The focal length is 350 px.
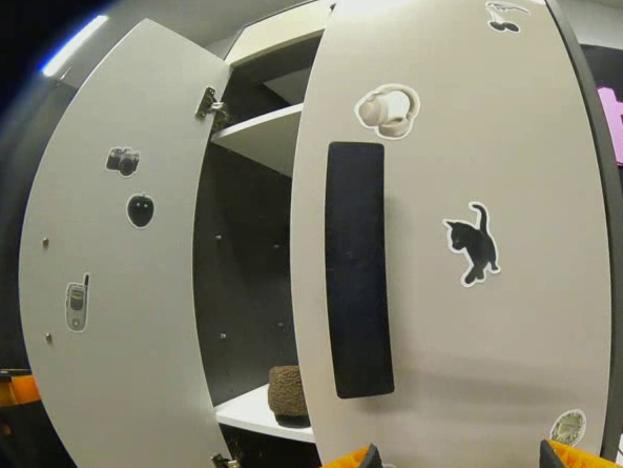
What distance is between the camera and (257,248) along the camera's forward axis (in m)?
0.629

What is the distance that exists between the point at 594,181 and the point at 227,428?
1.910ft

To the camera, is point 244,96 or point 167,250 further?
point 244,96

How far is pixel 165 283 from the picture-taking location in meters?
0.408

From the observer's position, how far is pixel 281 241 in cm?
69.9

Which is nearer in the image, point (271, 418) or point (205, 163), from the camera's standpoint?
point (271, 418)

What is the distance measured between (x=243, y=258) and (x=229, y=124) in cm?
25.9

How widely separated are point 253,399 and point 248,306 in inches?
6.96

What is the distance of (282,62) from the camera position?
1.791ft

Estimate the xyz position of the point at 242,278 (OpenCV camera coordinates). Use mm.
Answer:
(-124, 79, 576)

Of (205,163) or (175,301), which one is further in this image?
(205,163)

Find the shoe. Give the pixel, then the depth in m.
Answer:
(289, 392), 0.370 m

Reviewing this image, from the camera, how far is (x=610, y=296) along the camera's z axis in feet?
0.639

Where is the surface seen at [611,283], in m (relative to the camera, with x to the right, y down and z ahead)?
(0.249, 0.040, 0.196)

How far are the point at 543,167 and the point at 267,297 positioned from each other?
0.531 meters

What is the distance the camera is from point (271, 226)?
0.675 meters

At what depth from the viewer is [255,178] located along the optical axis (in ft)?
2.093

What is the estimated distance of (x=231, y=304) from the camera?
0.540 m
